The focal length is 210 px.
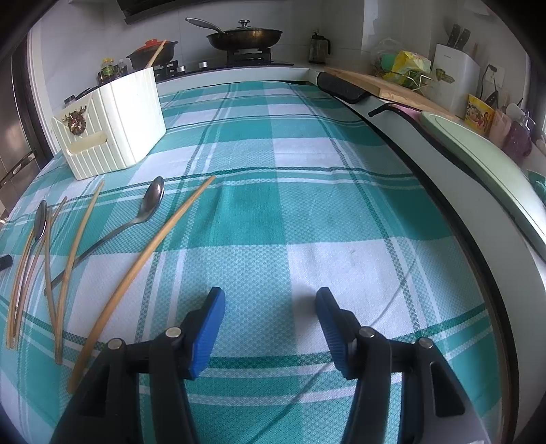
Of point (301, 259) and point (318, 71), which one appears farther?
point (318, 71)

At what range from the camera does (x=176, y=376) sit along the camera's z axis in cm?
5.1

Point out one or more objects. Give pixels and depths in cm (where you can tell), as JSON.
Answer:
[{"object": "green-and-white checked tablecloth", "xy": [307, 212], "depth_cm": 16.7}, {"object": "box", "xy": [113, 119], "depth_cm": 17.1}, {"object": "small spoon", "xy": [42, 218]}, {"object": "bigger spoon", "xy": [149, 202], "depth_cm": 16.2}]

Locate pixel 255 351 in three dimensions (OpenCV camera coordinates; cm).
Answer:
(-0.7, 6.3, 10.2)

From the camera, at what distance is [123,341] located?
0.203 feet

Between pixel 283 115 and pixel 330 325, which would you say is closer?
pixel 330 325

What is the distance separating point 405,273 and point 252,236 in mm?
117

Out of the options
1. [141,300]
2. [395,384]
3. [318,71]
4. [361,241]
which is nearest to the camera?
[395,384]

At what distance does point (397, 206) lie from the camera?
0.566ft

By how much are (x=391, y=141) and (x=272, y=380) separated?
330mm

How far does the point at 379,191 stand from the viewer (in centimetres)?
18.6

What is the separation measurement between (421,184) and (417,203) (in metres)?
0.047

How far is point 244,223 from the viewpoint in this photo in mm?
160

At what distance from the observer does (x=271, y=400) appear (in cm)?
8.4

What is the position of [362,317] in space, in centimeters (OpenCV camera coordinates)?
(5.6, 4.9, 11.1)

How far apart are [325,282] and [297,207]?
0.228ft

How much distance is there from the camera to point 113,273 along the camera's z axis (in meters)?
0.131

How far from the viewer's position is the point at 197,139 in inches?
10.36
